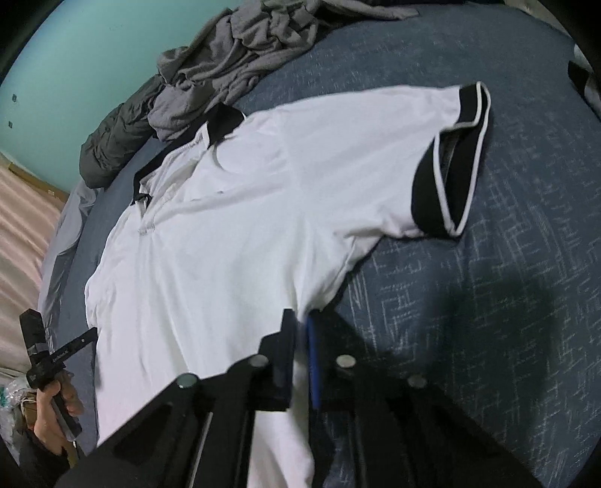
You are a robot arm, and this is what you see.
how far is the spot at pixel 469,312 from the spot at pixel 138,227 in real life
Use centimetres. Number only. 36.8
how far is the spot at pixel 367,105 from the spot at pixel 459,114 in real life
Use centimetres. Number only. 7.6
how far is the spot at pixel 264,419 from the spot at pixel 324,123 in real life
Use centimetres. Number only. 21.5
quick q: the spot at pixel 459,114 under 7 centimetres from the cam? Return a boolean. False
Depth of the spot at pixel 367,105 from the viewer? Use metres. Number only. 0.153
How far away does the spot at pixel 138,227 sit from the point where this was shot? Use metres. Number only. 0.269
